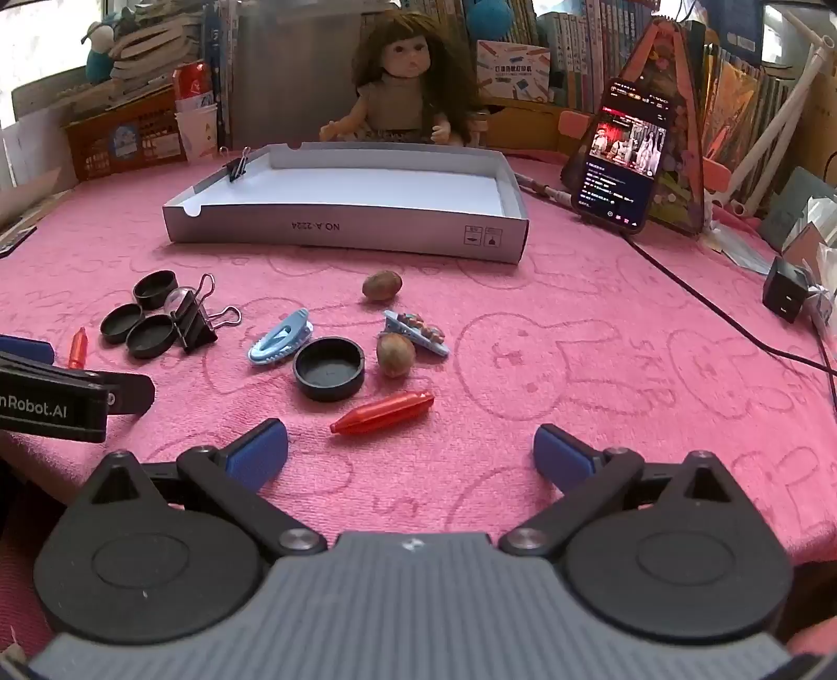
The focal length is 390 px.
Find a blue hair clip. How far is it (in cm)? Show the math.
Pixel: (280, 335)
Endpoints: (254, 365), (309, 319)
Span in the image = √((309 - 254)² + (365 - 319)²) = 72 px
Physical span ≈ 3.6 cm
Depth = focal length · physical span / span in the image = 390 · 3.6 / 72 = 19.5 cm
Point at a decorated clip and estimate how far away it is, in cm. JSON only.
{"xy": [419, 331], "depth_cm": 19.5}
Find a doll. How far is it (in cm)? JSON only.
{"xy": [403, 89], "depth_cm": 46.1}
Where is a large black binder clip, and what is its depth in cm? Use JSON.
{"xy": [196, 317], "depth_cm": 19.0}
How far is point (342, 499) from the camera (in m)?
0.136
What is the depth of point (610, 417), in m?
0.167
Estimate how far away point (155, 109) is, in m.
0.513
